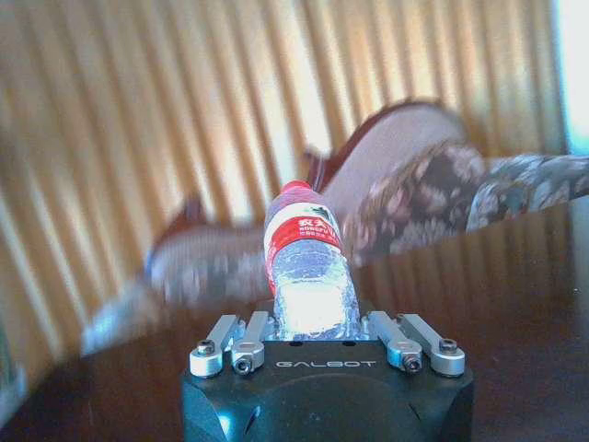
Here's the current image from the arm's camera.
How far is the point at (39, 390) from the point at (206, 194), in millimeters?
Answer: 1774
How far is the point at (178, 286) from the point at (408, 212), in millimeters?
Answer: 960
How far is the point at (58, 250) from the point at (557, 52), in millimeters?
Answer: 3311
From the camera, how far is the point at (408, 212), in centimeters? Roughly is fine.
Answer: 149
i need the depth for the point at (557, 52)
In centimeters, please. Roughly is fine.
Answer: 235
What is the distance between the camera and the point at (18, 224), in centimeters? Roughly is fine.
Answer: 197
